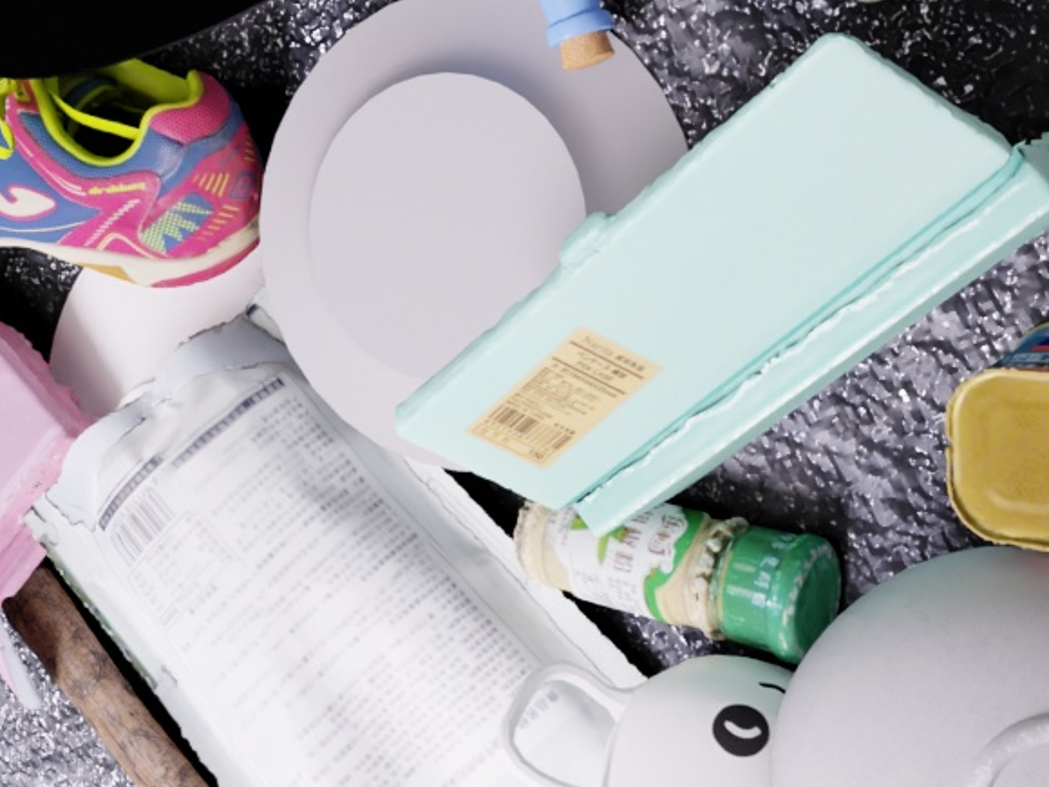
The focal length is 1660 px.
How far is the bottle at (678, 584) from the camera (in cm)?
56.1
